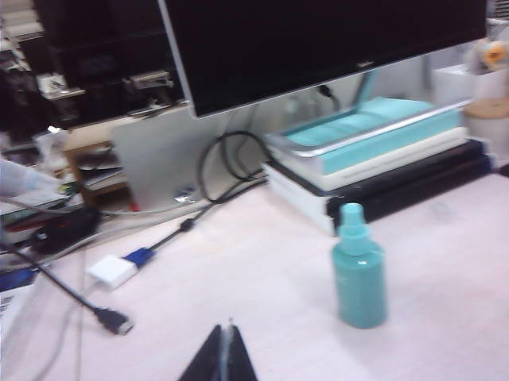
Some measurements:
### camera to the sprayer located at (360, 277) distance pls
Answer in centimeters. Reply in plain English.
Looking through the camera, the sprayer located at (360, 277) is about 30.9 centimeters away.

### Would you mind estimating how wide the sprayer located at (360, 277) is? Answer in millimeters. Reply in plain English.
Edge to edge, the sprayer located at (360, 277) spans 43 millimeters.

